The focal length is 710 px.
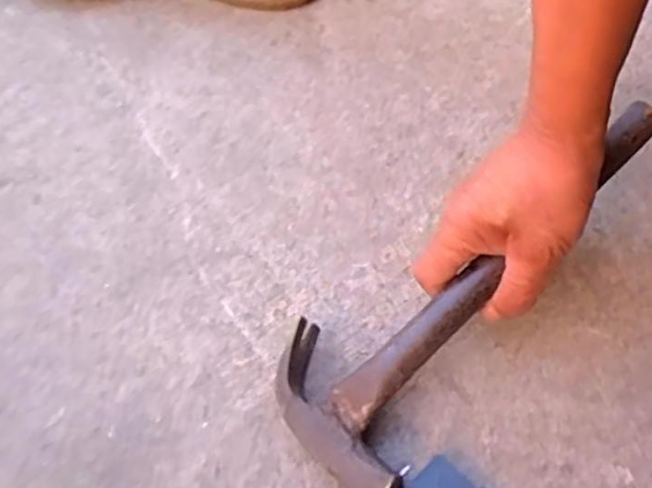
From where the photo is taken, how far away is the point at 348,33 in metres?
0.595

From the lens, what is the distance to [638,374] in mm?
441

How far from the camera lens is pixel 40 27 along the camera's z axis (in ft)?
2.062

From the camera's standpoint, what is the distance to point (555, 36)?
344 mm

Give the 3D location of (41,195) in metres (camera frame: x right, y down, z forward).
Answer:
(-0.200, -0.035, 0.552)

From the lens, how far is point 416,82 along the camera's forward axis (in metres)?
0.566

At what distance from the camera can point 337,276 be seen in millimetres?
498

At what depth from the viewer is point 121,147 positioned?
566 millimetres

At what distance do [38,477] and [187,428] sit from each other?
8.7 cm

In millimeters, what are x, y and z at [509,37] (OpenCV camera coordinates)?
(156, -177, 581)

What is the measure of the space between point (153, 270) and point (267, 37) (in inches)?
8.69

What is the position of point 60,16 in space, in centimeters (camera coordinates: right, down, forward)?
(-21.6, -19.1, 63.5)

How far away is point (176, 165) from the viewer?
555mm

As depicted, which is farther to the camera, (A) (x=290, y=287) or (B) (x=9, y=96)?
(B) (x=9, y=96)

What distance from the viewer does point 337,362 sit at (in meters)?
0.470

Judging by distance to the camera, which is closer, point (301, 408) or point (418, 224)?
point (301, 408)

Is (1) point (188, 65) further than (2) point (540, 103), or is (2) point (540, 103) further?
(1) point (188, 65)

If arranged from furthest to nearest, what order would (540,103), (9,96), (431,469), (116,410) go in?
(9,96) → (116,410) → (431,469) → (540,103)

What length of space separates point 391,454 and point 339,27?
13.85 inches

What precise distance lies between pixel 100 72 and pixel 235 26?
0.370ft

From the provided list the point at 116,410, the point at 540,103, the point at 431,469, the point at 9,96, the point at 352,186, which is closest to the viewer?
the point at 540,103

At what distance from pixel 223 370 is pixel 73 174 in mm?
196

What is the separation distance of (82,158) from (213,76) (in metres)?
0.116
